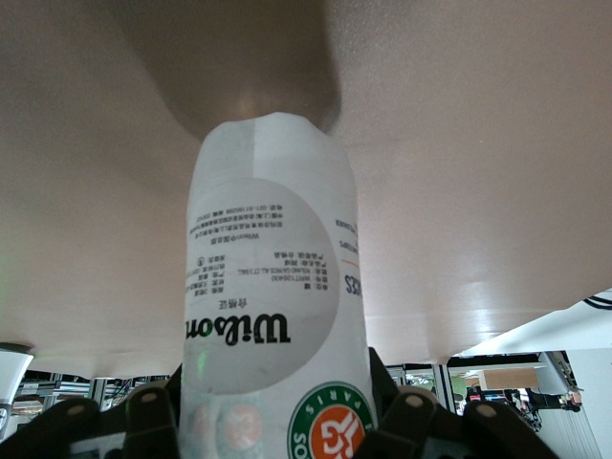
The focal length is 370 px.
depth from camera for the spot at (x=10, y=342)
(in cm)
61.1
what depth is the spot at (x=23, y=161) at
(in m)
0.190
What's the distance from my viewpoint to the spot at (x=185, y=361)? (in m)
0.118
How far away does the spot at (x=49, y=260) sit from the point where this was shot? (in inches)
12.1
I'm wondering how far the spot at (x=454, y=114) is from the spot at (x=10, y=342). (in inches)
29.7
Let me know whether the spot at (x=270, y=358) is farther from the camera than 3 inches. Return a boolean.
true
